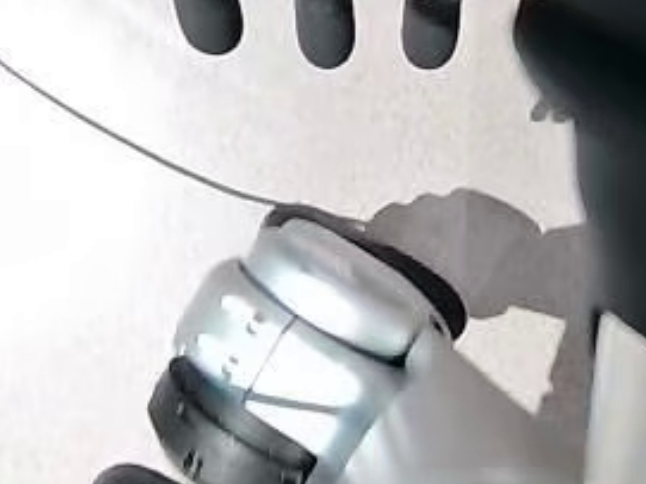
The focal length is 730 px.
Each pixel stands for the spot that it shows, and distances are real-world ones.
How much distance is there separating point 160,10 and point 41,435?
0.384m

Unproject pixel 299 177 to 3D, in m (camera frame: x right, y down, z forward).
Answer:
(-0.021, -0.057, 0.653)

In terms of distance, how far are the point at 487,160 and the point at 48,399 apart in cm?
44.7

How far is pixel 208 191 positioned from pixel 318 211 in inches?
3.84

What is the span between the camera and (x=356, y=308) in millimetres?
265

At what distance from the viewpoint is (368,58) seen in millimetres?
651

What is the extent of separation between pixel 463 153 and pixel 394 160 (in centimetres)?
6.4

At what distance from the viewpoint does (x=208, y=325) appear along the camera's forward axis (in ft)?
0.884

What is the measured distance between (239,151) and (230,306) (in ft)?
1.298

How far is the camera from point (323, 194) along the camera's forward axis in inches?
25.79

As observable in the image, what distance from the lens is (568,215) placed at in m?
0.668

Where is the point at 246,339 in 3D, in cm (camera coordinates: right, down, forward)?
(-2.7, 3.5, 26.1)

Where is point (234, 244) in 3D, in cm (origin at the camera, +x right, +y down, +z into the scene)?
(-7.8, 0.3, 65.2)

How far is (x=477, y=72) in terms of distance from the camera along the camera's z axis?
65.8 cm

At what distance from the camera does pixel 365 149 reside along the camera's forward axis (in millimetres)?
656

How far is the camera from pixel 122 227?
650 millimetres

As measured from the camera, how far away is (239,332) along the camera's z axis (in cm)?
26.3

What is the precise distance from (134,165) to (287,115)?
139mm
